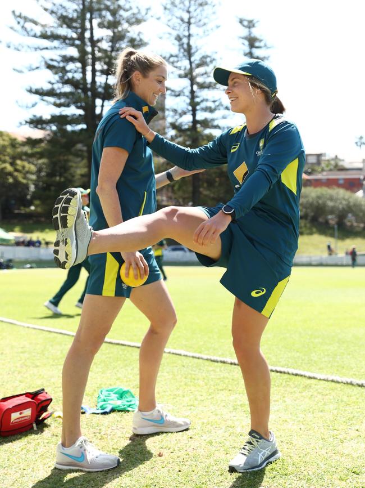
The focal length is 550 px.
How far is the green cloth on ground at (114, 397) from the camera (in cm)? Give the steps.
Endpoints: (97, 400), (137, 400)
Physical size ≈ 31.2 cm
Size in pixels = 137 - 97 = 40 px
Depth = focal length · physical size / size in pixels = 550 · 31.2 / 40 = 429.0 cm
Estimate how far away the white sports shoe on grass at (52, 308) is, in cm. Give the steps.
Endpoints: (45, 302), (61, 314)
Physical size ≈ 35.7 cm
Size in pixels = √((61 - 45)² + (314 - 302)²) = 20 px
Depth = focal length · physical size / size in pixels = 550 · 35.7 / 20 = 981.8 cm
